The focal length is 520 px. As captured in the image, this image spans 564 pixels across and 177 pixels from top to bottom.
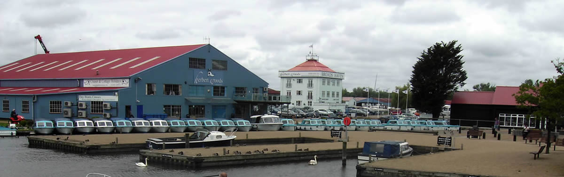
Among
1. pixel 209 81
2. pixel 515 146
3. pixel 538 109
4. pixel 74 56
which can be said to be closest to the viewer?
pixel 538 109

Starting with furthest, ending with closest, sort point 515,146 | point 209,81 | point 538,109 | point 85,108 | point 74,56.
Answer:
point 74,56
point 209,81
point 85,108
point 515,146
point 538,109

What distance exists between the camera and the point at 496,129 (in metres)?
56.5

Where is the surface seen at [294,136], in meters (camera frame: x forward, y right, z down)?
(43.31, 1.04, 4.01)

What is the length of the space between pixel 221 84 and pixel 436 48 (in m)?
29.4

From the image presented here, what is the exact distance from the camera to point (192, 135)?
34875 mm

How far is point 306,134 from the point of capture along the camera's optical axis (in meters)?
45.8

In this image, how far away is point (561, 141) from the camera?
98.8 feet

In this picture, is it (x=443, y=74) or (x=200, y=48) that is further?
(x=443, y=74)

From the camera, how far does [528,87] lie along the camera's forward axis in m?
26.3

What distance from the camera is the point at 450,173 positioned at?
872 inches

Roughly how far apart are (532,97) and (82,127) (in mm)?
32716

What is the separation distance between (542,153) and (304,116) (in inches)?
2017

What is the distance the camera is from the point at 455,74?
69875 mm

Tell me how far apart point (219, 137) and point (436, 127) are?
31.5 meters

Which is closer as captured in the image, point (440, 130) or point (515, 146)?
point (515, 146)

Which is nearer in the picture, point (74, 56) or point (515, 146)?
point (515, 146)

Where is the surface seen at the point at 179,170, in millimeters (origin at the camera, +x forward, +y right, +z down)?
(27203, -5373, 4291)

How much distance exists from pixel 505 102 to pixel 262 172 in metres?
41.6

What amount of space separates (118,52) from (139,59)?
906 cm

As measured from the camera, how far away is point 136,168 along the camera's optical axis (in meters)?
27.8

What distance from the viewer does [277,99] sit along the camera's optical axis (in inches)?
2552

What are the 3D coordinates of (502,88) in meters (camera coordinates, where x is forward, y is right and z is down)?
(62.06, 26.28, -0.03)
